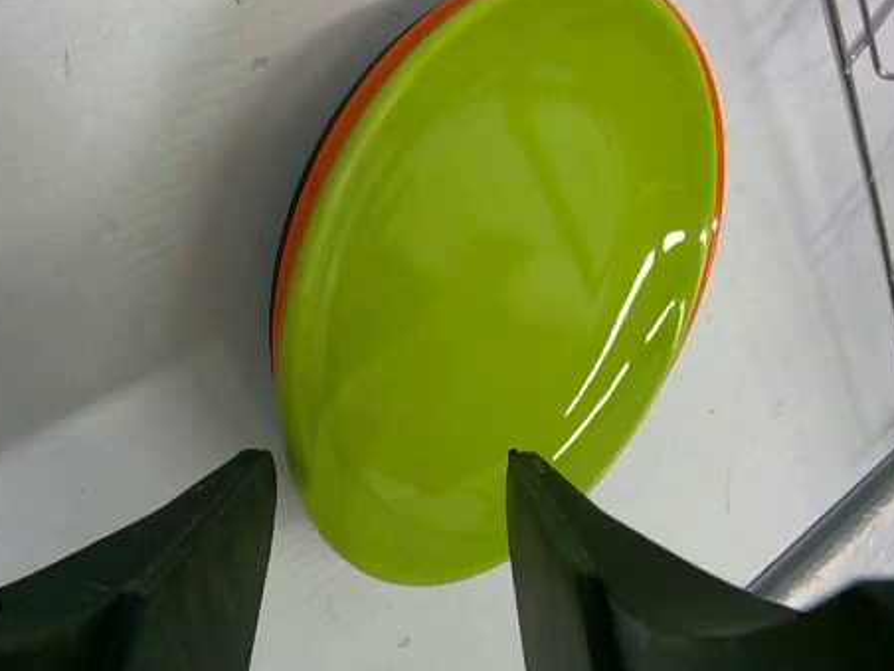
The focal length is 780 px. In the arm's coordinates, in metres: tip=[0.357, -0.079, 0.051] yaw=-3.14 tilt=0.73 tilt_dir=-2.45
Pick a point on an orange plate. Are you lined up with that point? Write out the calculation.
Orange plate: at (410, 42)
Spot straight below the gripper: (321, 414)
Offset right in the picture ≈ 0.022 m
Offset up in the picture ≈ 0.074 m
Picture right, in the arm's axes = (cos(yaw), sin(yaw)) = (cos(-3.14), sin(-3.14)) = (-1.000, -0.002)
Picture up, in the arm's axes = (-sin(yaw), cos(yaw)) = (0.002, -1.000)
Move = offset right · picture right + offset up · picture up = 0.022 · (-1.000, -0.002) + 0.074 · (0.002, -1.000) = (-0.022, -0.074) m
Target = tip + move = (0.357, -0.079) + (-0.022, -0.074) = (0.335, -0.153) m
Distance to move = √((-0.022)² + (-0.074)²) = 0.077 m
Lined up (within 0.02 m)? 0.077 ≥ 0.02, so no
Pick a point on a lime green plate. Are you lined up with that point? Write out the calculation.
Lime green plate: at (503, 276)
Spot straight below the gripper: (321, 414)
Offset right in the picture ≈ 0.061 m
Offset up in the picture ≈ 0.017 m
Picture right, in the arm's axes = (cos(yaw), sin(yaw)) = (cos(-3.14), sin(-3.14)) = (-1.000, -0.002)
Picture up, in the arm's axes = (-sin(yaw), cos(yaw)) = (0.002, -1.000)
Move = offset right · picture right + offset up · picture up = 0.061 · (-1.000, -0.002) + 0.017 · (0.002, -1.000) = (-0.061, -0.017) m
Target = tip + move = (0.357, -0.079) + (-0.061, -0.017) = (0.296, -0.096) m
Distance to move = √((-0.061)² + (-0.017)²) = 0.063 m
Lined up (within 0.02 m)? 0.063 ≥ 0.02, so no
